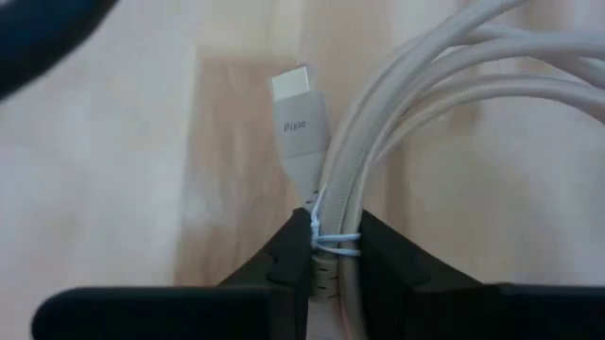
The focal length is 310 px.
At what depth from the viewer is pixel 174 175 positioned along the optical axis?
5.33 inches

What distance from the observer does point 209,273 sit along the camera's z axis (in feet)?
0.43

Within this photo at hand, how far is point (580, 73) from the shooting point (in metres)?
0.10

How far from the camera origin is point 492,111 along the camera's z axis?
0.14 m

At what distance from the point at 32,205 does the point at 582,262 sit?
245 mm

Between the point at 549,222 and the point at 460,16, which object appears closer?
the point at 460,16

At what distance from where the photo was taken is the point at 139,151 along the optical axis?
0.14 meters

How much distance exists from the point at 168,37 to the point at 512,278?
0.19 m

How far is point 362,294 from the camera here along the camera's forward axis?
0.09 m

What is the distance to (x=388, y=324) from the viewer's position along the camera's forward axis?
0.224ft

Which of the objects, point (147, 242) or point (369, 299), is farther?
point (147, 242)

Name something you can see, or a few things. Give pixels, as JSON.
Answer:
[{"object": "thin tie", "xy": [338, 238]}]

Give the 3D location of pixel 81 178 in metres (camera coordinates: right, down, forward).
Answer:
(-0.099, 0.002, 0.134)

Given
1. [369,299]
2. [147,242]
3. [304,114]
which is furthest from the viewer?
[147,242]

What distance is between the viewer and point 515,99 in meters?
0.14

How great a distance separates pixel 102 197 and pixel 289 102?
9.4cm

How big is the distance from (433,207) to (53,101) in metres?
0.18

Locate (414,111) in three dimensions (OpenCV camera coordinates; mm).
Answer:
(38, -21, 106)
